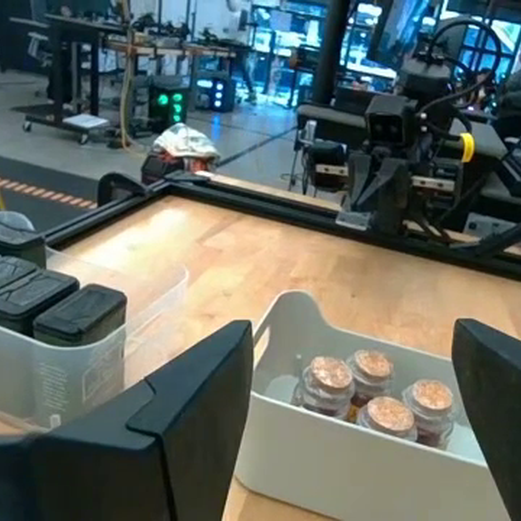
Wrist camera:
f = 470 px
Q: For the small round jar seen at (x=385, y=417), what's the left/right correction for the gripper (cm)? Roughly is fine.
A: Right by 4 cm.
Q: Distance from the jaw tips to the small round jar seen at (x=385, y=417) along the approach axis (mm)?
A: 144 mm.
